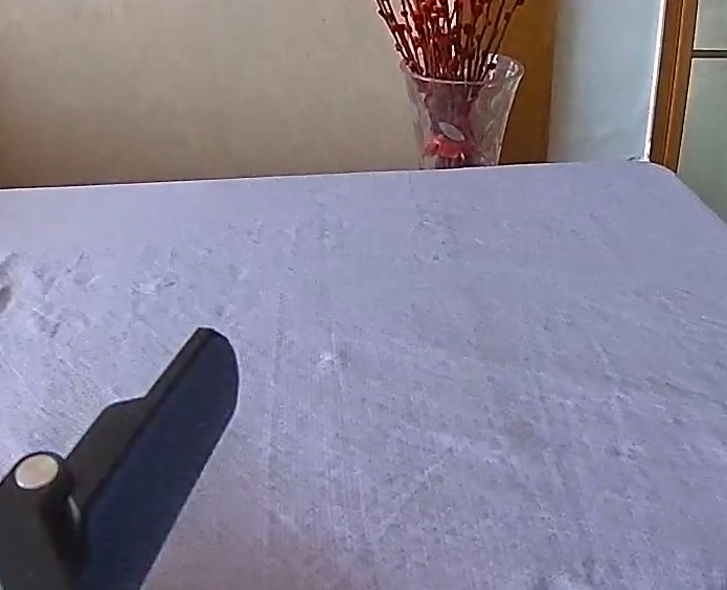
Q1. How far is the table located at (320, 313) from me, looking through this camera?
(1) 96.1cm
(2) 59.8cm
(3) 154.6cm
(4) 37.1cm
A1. 4

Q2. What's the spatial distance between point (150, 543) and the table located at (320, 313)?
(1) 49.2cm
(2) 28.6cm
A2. 2

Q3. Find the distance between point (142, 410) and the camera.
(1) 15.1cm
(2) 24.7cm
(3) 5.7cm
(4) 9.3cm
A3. 4

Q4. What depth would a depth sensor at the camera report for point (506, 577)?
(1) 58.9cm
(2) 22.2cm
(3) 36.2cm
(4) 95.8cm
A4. 2

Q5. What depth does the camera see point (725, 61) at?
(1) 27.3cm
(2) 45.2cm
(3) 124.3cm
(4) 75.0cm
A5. 3

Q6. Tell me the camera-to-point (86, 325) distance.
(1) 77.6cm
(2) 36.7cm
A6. 2

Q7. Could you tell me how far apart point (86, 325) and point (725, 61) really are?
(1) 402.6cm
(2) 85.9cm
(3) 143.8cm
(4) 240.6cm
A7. 3

